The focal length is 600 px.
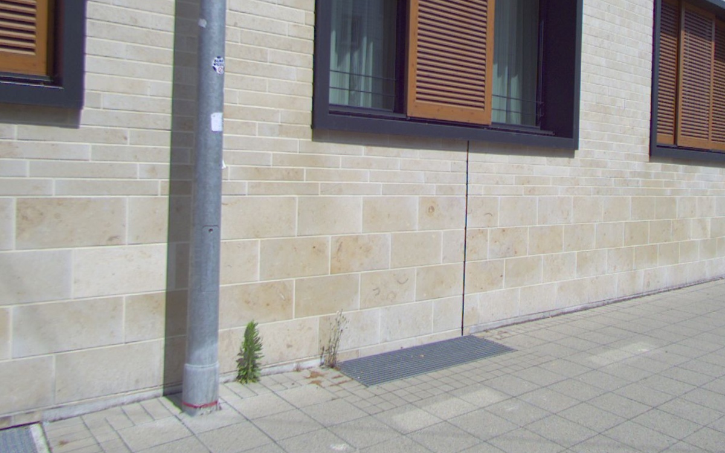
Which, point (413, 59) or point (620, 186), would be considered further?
point (620, 186)

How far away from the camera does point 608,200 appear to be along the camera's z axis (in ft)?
20.2

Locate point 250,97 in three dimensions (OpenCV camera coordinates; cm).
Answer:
(-71, -80, 384)

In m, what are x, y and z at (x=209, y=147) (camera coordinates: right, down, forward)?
(-0.83, -0.42, 3.31)

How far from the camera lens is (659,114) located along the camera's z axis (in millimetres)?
7099

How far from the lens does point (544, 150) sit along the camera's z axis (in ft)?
18.1

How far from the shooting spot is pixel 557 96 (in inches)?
228

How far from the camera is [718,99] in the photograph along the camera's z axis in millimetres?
7911

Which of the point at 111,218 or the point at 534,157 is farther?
the point at 534,157

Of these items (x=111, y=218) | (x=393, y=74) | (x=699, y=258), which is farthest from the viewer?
(x=699, y=258)

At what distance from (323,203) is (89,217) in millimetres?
1473

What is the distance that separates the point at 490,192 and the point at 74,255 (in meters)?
3.24

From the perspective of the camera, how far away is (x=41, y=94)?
3129 mm

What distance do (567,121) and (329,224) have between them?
291cm

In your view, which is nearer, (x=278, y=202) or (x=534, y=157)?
(x=278, y=202)

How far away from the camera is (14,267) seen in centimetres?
320

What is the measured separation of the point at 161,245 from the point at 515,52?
13.9 ft

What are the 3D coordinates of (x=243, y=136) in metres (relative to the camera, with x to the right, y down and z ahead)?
(-0.76, -0.55, 3.84)

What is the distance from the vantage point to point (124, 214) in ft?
11.5

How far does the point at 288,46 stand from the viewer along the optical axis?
3937mm

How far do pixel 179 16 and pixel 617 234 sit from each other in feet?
16.1

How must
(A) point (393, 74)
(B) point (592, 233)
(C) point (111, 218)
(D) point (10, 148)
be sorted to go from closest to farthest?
(D) point (10, 148) → (C) point (111, 218) → (A) point (393, 74) → (B) point (592, 233)

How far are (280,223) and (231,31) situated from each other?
47.9 inches
